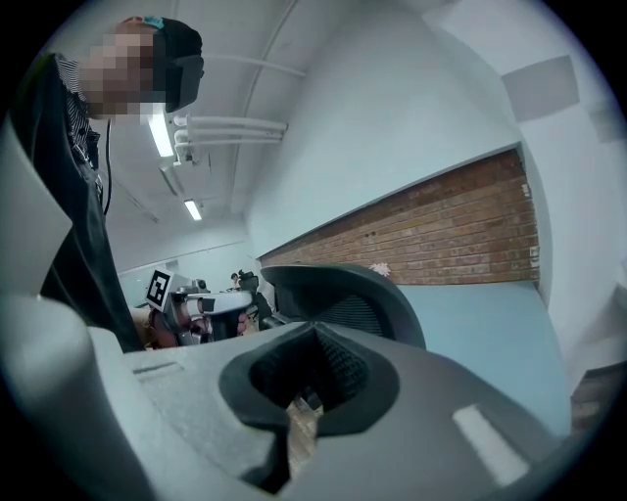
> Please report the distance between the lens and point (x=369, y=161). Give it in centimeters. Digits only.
93.3
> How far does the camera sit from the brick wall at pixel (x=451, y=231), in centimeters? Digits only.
71.3
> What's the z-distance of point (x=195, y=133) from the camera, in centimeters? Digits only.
113.9
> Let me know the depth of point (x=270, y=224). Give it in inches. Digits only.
110.7
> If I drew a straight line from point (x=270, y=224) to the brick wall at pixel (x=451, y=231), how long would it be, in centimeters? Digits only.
271.5
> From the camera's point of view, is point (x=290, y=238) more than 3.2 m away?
No.
